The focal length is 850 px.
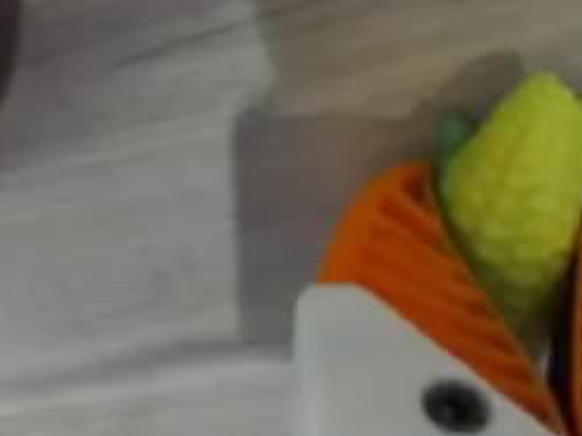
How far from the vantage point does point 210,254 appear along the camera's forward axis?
0.20 metres

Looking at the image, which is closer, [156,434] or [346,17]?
[346,17]

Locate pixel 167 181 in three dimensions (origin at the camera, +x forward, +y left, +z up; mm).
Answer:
(196, 28, 8)

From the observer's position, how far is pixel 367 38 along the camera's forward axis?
0.18m

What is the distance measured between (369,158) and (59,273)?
79 mm

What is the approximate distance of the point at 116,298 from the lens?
20.8 cm

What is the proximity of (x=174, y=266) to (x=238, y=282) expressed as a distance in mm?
16

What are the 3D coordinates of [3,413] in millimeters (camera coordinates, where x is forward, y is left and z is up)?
(222, 75, -51)

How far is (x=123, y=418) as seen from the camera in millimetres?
223

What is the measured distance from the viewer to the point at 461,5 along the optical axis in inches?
7.13

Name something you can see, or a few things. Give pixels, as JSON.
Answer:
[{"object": "vegetable", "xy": [524, 186]}]

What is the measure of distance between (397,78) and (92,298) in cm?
9.0

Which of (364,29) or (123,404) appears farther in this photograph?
(123,404)

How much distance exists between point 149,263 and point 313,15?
0.231ft

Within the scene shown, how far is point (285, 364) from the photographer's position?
21.7 cm

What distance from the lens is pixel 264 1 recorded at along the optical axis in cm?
18.0

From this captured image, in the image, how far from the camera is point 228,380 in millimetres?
220

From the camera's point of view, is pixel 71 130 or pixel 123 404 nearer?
pixel 71 130
